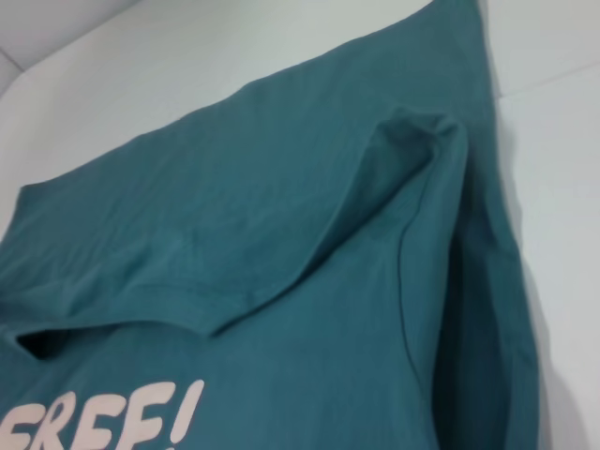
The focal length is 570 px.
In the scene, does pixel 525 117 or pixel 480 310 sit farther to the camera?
pixel 525 117

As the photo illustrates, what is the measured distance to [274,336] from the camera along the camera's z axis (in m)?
0.312

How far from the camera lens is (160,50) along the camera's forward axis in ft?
2.466

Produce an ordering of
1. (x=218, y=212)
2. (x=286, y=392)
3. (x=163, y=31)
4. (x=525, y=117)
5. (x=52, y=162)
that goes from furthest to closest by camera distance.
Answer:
(x=163, y=31) → (x=52, y=162) → (x=218, y=212) → (x=525, y=117) → (x=286, y=392)

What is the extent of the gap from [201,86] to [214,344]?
348 mm

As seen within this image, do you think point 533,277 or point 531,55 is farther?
point 531,55

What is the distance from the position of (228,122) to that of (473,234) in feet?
0.955

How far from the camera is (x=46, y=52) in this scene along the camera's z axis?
1.073 metres

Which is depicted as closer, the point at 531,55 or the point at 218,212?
the point at 531,55

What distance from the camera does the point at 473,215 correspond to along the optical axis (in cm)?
29.6

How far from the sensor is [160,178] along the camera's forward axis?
0.516 meters

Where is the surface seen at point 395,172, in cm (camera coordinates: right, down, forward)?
(5.4, -3.3, 34.0)

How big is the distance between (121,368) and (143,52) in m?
0.539

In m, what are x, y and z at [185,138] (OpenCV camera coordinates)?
(-0.114, -0.085, 0.541)

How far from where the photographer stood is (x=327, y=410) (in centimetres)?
26.5

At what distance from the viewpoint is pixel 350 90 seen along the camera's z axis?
1.435 feet

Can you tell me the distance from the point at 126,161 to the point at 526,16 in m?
0.392

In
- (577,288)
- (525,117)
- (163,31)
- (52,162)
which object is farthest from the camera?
(163,31)

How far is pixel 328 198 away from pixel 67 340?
0.745 ft

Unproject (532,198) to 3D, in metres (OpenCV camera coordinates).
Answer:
(0.113, -0.014, 0.286)

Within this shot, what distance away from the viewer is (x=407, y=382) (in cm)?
25.1

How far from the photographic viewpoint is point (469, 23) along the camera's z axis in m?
0.408

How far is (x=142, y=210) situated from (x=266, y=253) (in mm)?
176
